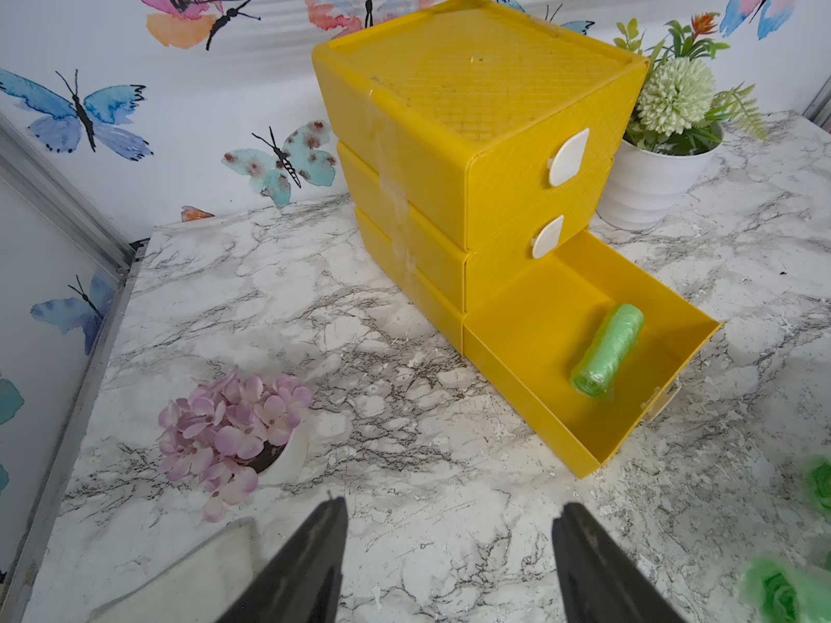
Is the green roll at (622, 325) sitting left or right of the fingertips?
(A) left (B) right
B
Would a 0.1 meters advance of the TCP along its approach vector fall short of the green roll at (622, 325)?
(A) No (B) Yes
B
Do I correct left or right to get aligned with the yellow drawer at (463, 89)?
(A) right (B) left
A
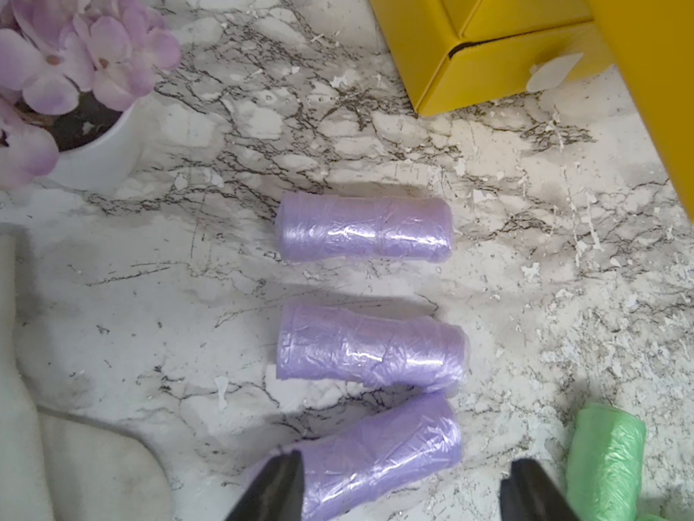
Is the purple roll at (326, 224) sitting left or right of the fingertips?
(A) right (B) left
B
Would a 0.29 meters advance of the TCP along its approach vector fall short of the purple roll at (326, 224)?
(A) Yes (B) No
B
